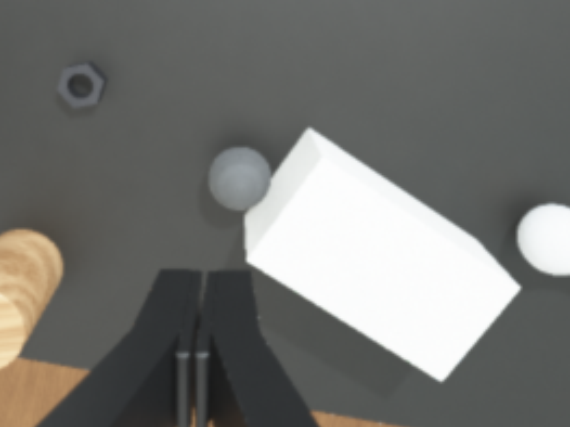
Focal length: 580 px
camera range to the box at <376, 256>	35 centimetres
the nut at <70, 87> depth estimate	35 centimetres
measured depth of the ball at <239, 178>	35 centimetres
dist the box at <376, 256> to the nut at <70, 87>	21 centimetres
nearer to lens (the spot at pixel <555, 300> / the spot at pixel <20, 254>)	the spot at pixel <20, 254>
